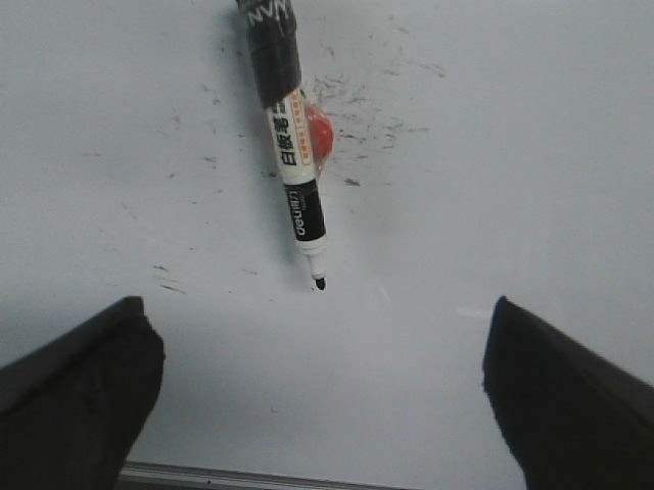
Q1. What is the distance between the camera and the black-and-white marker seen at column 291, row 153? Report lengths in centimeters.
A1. 21 centimeters

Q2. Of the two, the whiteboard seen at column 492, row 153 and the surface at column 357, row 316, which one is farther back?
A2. the surface at column 357, row 316

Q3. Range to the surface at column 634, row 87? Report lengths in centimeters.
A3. 22 centimeters

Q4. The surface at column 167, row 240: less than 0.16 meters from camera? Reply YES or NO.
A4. NO

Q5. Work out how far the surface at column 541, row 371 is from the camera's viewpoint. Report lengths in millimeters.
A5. 88 millimeters

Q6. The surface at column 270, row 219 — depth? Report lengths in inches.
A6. 10 inches

